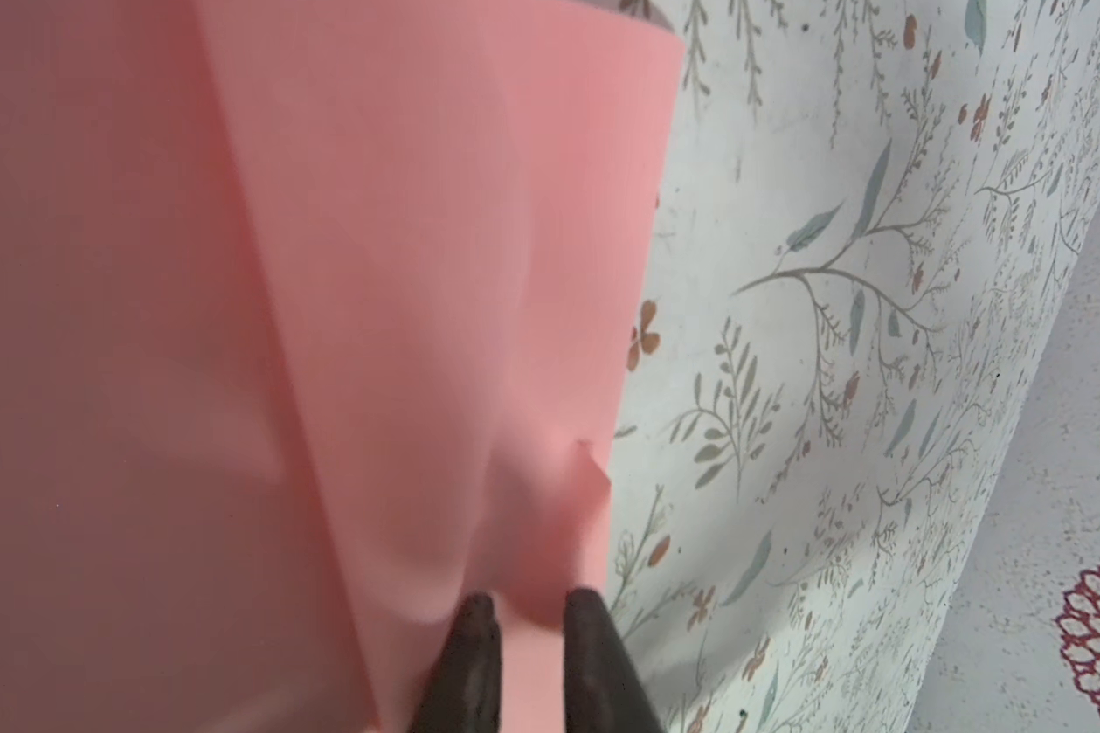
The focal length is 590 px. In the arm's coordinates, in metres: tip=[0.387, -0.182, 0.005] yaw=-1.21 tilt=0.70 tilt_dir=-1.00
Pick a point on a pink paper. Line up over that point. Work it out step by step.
Pink paper: pixel (59, 357)
Where the gripper would land: (509, 602)
Error right in the image: about -0.048 m
Error up in the image: about 0.057 m
Image right, in the arm's axes = (cos(yaw), sin(yaw)) = (cos(-1.21), sin(-1.21)) = (0.353, -0.936)
Image up, in the arm's axes = (-sin(yaw), cos(yaw)) = (0.936, 0.353)
Move = error right * image right + error up * image up = -0.048 * (0.353, -0.936) + 0.057 * (0.936, 0.353) = (0.036, 0.065) m
Goal = tip + move = (0.387, -0.182) + (0.036, 0.065) = (0.423, -0.117) m
Distance to move = sqrt(0.036^2 + 0.065^2) = 0.074 m
Already lined up (within 0.02 m)? 0.074 >= 0.02, so no
